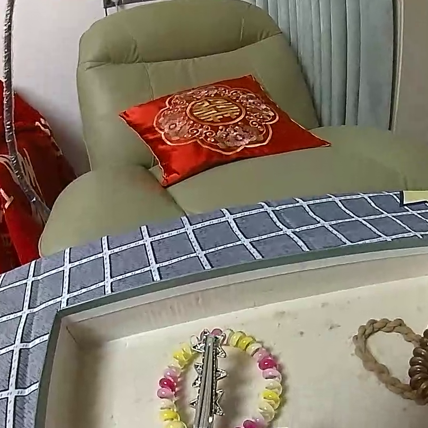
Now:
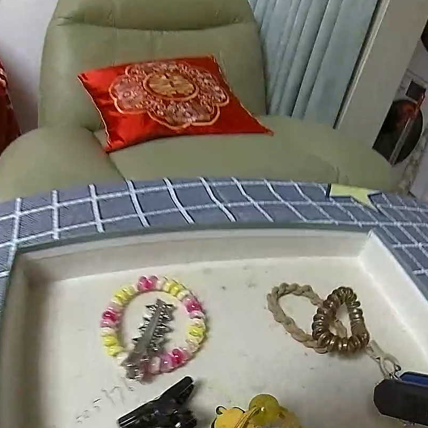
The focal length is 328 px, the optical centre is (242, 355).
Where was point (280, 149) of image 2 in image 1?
[341, 160]
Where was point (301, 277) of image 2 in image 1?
[389, 309]
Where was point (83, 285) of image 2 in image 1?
[138, 345]
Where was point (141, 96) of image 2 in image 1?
[187, 125]
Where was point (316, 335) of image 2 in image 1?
[415, 384]
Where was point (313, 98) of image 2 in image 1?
[362, 102]
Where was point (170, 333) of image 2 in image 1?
[241, 400]
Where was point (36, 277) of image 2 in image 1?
[86, 339]
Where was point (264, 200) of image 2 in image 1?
[335, 219]
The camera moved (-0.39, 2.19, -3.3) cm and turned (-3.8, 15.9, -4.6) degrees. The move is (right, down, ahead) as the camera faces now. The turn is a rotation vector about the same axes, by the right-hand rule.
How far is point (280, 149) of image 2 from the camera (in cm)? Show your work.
Match in image 1: (341, 160)
Lens distortion: too large to triangulate
Estimated depth: about 64.9 cm
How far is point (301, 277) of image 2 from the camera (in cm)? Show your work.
Match in image 1: (389, 309)
Lens distortion: too large to triangulate
Estimated depth: about 24.9 cm
